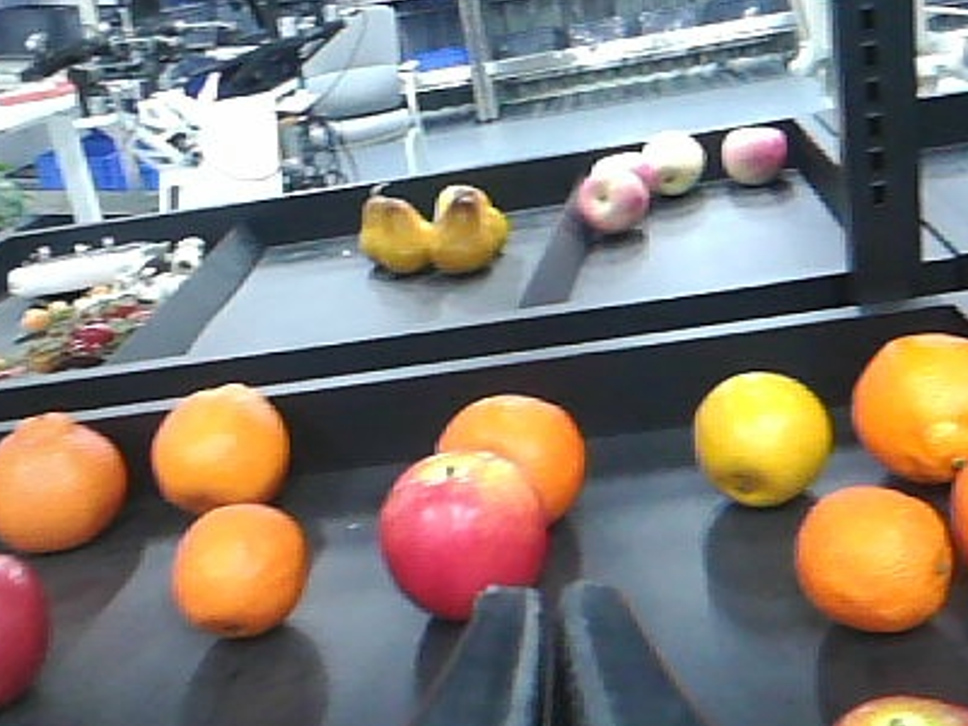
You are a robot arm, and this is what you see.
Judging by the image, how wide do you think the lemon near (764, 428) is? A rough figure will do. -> Roughly 8 cm.
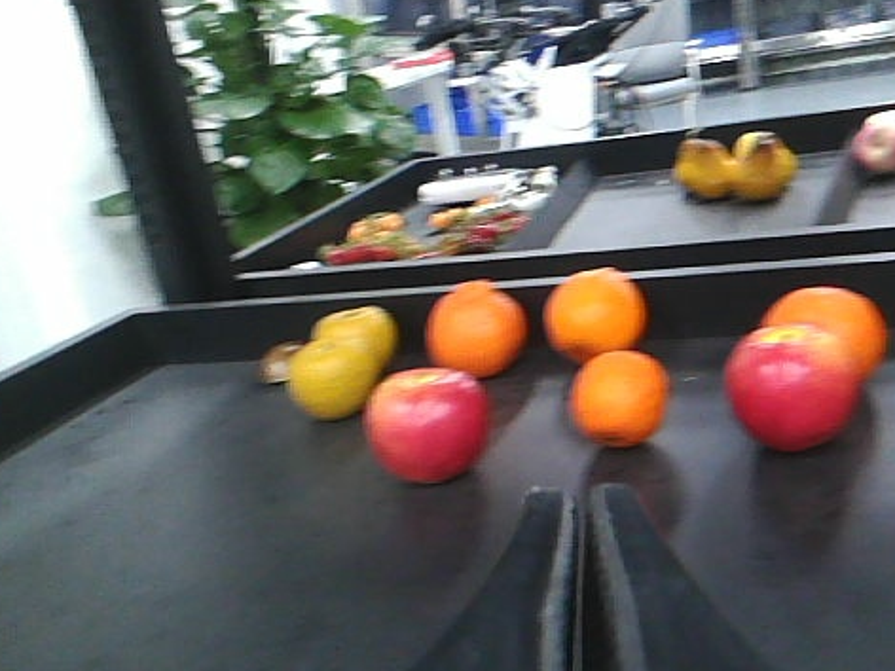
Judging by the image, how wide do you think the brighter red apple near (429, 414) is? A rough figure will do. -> Roughly 10 cm.
